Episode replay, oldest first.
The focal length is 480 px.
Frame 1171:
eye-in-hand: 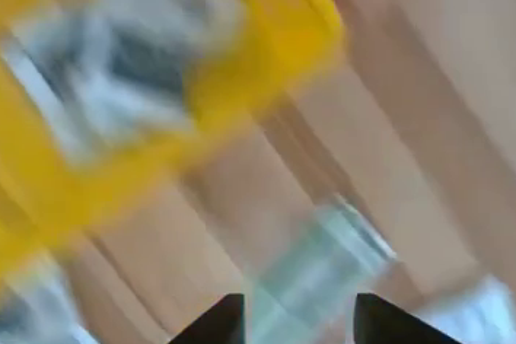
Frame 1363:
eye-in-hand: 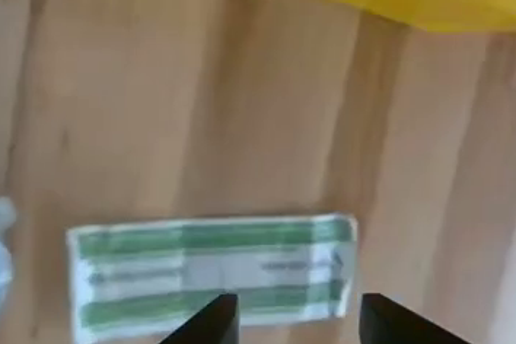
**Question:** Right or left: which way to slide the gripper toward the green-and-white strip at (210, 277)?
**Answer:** left

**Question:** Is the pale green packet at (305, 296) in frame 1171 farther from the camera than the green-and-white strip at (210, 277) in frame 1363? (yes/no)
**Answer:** yes

